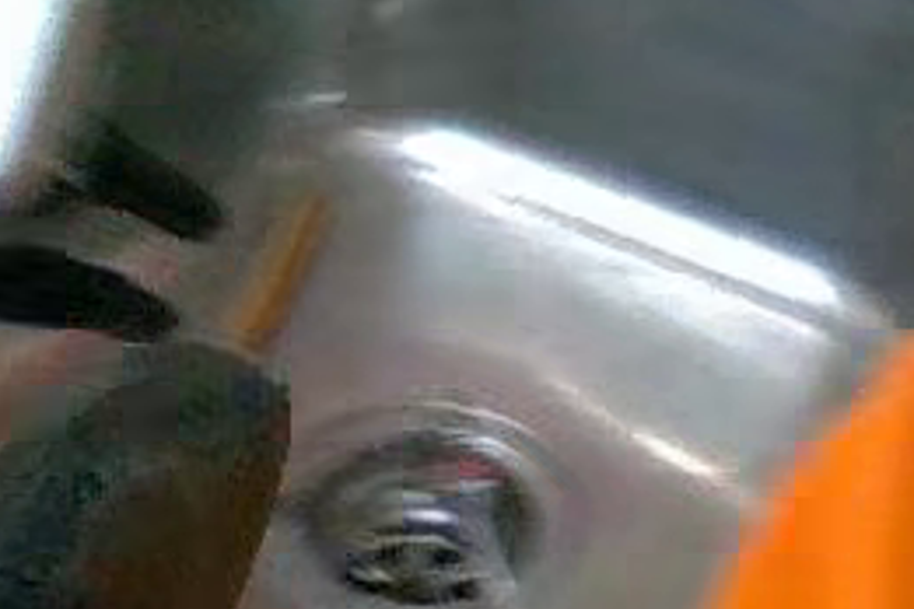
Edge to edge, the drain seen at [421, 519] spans 7.8cm.
